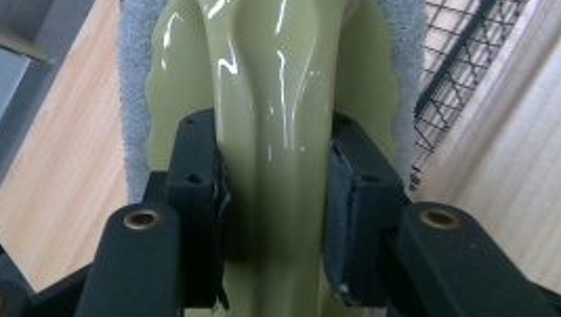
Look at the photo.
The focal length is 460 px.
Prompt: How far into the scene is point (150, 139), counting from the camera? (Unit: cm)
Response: I'd estimate 11.4cm.

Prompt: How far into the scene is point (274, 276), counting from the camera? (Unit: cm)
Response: I'd estimate 9.1cm.

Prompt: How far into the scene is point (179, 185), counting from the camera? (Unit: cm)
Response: I'd estimate 7.4cm.

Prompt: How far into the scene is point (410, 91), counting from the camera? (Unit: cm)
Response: I'd estimate 12.2cm.

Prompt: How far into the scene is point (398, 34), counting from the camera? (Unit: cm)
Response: I'd estimate 11.0cm.

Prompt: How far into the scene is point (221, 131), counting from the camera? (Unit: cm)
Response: I'd estimate 8.7cm.

